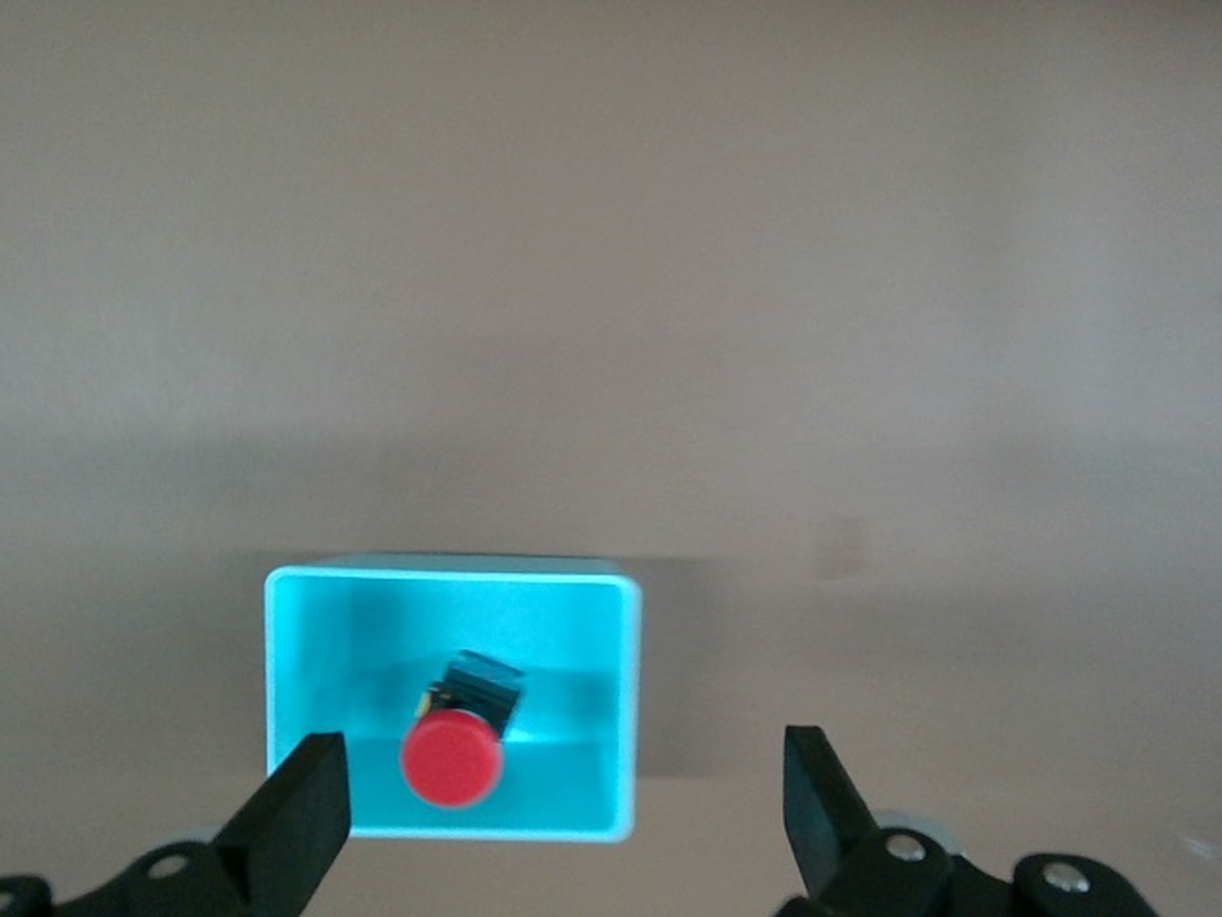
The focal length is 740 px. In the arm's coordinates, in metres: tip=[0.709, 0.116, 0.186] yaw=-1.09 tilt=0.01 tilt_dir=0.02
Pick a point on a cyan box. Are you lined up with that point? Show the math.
Cyan box: pixel (575, 619)
Where the gripper would land: (593, 566)
Gap right in the image ≈ -0.009 m
Gap up in the image ≈ -0.028 m
Image right, in the arm's axes = (cos(yaw), sin(yaw)) = (cos(-1.09), sin(-1.09)) = (0.462, -0.887)
Image up, in the arm's axes = (-sin(yaw), cos(yaw)) = (0.887, 0.462)
Move = gap right × image right + gap up × image up = -0.009 × (0.462, -0.887) + (-0.028) × (0.887, 0.462) = (-0.029, -0.005) m
Target = tip + move = (0.709, 0.116) + (-0.029, -0.005) = (0.680, 0.111) m
Length of the move = √((-0.029)² + (-0.005)²) = 0.029 m
Lined up (within 0.02 m)? 0.029 ≥ 0.02, so no
